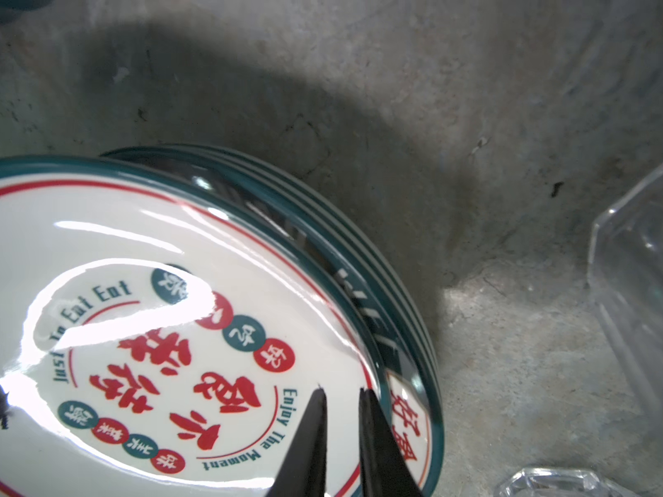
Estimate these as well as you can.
The distance from the camera to the spot at pixel column 88, row 378 exceeds that to the spot at pixel column 155, row 210 by 45 mm.
Measured from the camera, the spot at pixel column 270, row 184 is 81 mm away.
A string stretched from the spot at pixel column 155, row 210 to the spot at pixel column 308, row 356 would measure 71 mm.
When the spot at pixel column 349, row 292 and the spot at pixel column 344, row 447 are compared by distance to the camera, the closer is the spot at pixel column 349, row 292.
